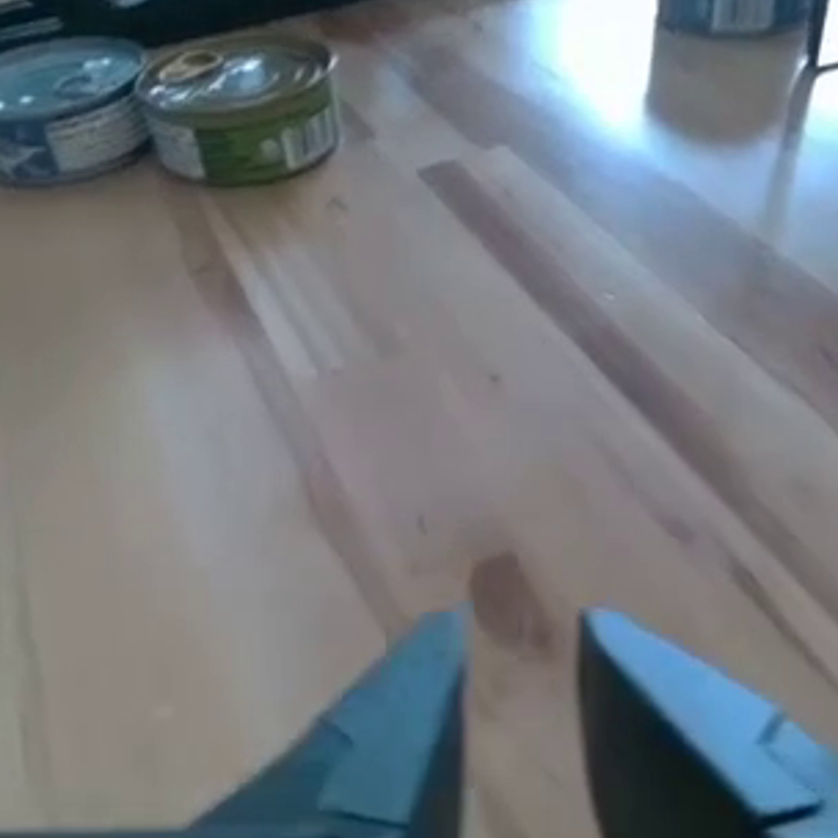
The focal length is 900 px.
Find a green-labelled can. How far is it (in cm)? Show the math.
Pixel: (238, 95)
Edges: (150, 120), (334, 100)
Size in the image = √((334 − 150)² + (120 − 100)²) = 185 px
True size ≈ 7.7 cm
Distance from the camera = focal length × true size / size in the image = 900 × 7.7 / 185 = 37.5 cm
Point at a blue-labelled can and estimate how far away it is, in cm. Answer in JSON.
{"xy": [48, 103], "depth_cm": 37.9}
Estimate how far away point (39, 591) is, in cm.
23.2
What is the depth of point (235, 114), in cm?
35.9
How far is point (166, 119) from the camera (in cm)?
36.9
